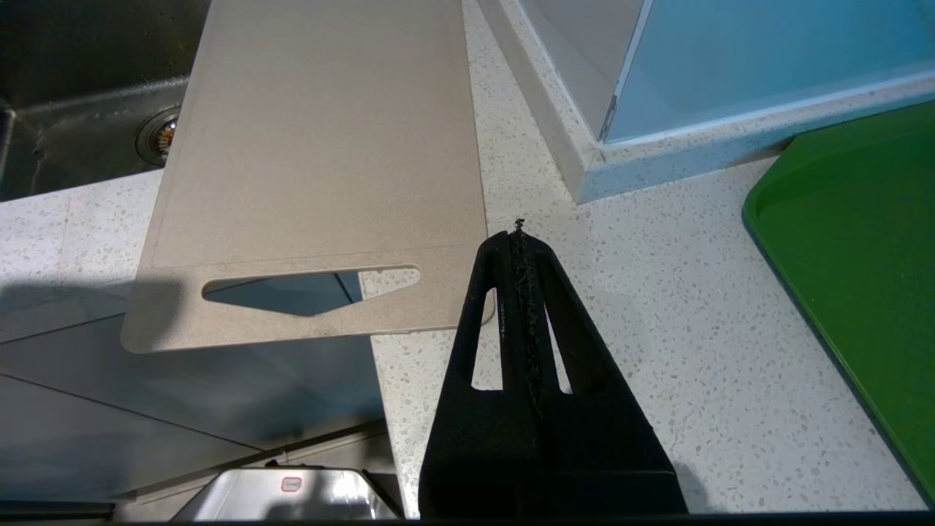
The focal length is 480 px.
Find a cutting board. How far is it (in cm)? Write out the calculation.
Pixel: (323, 176)
Edge pixels: (163, 176), (479, 176)
Span in pixels = 479 - 163 = 316 px
True span: about 26.0 cm
Distance = focal length * true span / span in pixels = 480 * 26.0 / 316 = 39.5 cm
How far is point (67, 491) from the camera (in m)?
0.878
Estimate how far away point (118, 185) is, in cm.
39.2
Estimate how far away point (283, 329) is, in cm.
31.7
